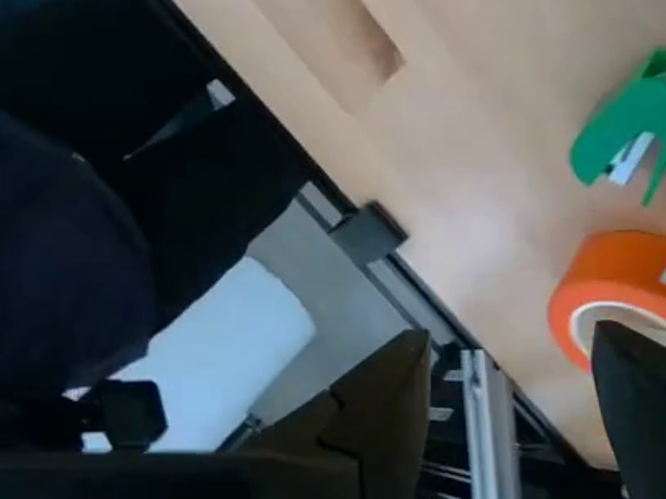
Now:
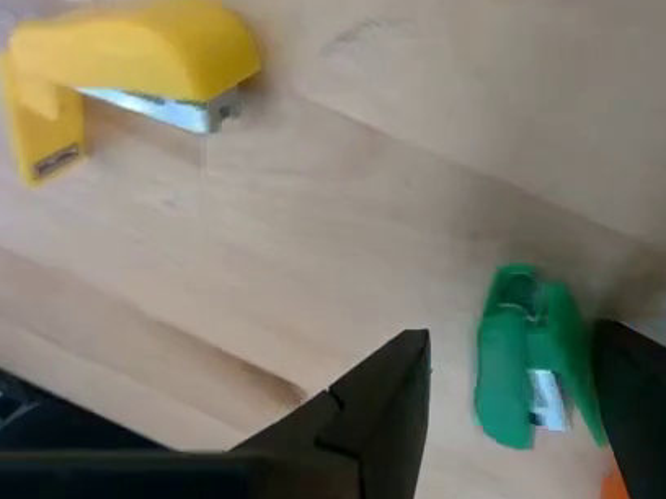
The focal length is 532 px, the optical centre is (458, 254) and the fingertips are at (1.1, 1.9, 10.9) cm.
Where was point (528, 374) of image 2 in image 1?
[642, 132]
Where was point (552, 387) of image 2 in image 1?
[642, 148]
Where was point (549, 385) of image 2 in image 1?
[641, 146]
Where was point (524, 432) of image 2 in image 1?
[594, 175]
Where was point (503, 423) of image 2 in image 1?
[588, 164]
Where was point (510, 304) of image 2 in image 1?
out of view
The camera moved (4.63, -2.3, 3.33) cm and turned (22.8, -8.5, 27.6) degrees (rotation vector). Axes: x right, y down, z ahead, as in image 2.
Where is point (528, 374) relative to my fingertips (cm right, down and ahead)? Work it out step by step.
Match in image 1: (642, 132)
Lens distortion: small
Without the rotation = (642, 132) rotated by (-22.8, 8.5, -27.6) degrees = (693, 246)
Parallax in x = 693 - 528 = 165 px
Pixels from centre = 693 - 458 = 235 px
Depth = (focal length * move right - pixels from centre * move ahead) / parallax = (532 * 4.63 - 235 * 3.33) / 165 = (2463.16 - 782.55) / 165 = 1680.61 / 165 = 10.2 cm
Right of the camera = (x - centre x) * depth / focal length = (528 - 458) * 10.2 / 532 = 1.3 cm
Down from the camera = (y - centre y) * depth / focal length = (374 - 254) * 10.2 / 532 = 2.3 cm
Offset = (right, down, depth) - fingertips = (1.3, 2.3, 10.2) - (1.1, 1.9, 10.9) = (0.2, 0.4, -0.7) cm
Between the fingers? yes
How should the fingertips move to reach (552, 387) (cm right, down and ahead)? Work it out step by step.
Match in image 1: (642, 148)
Lens distortion: small
Without the rotation = (642, 148) rotated by (-22.8, 8.5, -27.6) degrees = (703, 259)
Parallax in x = 703 - 552 = 151 px
Pixels from centre = 703 - 458 = 245 px
Depth = (focal length * move right - pixels from centre * move ahead) / parallax = (532 * 4.63 - 245 * 3.33) / 151 = (2463.16 - 815.85) / 151 = 1647.31 / 151 = 10.9 cm
Right of the camera = (x - centre x) * depth / focal length = (552 - 458) * 10.9 / 532 = 1.9 cm
Down from the camera = (y - centre y) * depth / focal length = (387 - 254) * 10.9 / 532 = 2.7 cm
Offset = (right, down, depth) - fingertips = (1.9, 2.7, 10.9) - (1.1, 1.9, 10.9) = (0.8, 0.8, 0.0) cm
Between the fingers? yes
